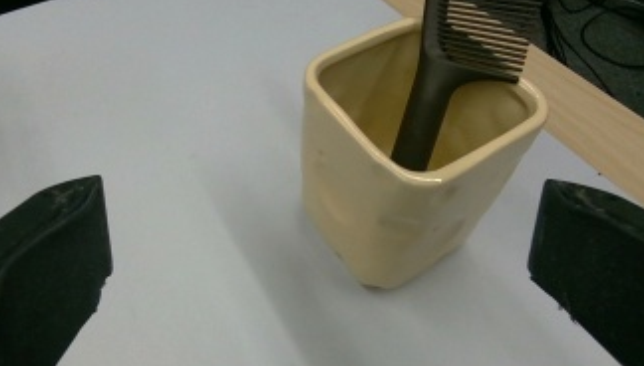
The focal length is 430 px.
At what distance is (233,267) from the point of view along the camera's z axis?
0.818ft

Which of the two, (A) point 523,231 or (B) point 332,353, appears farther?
(A) point 523,231

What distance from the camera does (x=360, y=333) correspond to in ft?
0.765

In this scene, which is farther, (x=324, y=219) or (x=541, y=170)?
(x=541, y=170)

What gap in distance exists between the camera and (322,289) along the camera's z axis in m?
0.245

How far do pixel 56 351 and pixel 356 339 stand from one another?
0.184 meters

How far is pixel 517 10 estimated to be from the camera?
0.187 meters

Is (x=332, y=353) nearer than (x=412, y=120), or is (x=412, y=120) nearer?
(x=412, y=120)

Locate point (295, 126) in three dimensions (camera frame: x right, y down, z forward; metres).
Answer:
(-0.020, -0.041, 0.314)

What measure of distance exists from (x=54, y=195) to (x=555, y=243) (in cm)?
9.5

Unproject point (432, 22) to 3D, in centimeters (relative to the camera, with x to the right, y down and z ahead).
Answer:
(4.7, -7.0, 19.0)

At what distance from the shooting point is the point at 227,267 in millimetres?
249

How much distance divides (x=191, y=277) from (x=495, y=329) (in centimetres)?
16.7

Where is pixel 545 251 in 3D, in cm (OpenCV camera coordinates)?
(4.4, 1.4, 9.0)

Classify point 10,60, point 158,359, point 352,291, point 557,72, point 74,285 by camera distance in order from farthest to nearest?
1. point 557,72
2. point 10,60
3. point 352,291
4. point 158,359
5. point 74,285

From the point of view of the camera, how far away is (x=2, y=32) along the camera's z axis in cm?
36.1

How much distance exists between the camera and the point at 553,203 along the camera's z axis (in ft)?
0.287

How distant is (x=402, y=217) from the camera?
0.176 metres

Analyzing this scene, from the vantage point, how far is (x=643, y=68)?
4.587ft

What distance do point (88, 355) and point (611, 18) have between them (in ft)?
6.042

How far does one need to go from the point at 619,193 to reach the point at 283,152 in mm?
220

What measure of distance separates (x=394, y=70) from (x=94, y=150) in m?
0.214

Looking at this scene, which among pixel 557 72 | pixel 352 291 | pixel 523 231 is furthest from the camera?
pixel 557 72
